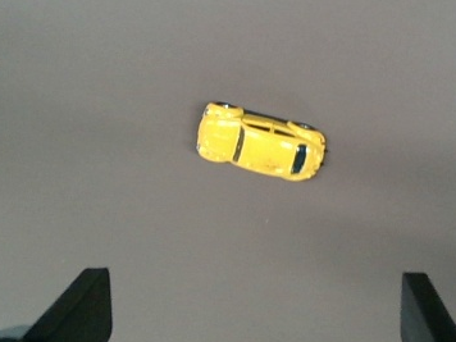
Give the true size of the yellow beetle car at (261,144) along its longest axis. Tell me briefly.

I'd put the yellow beetle car at (261,144) at 0.105 m.

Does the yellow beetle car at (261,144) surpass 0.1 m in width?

Nope.

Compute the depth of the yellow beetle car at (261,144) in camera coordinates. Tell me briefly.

0.395 m from the camera.

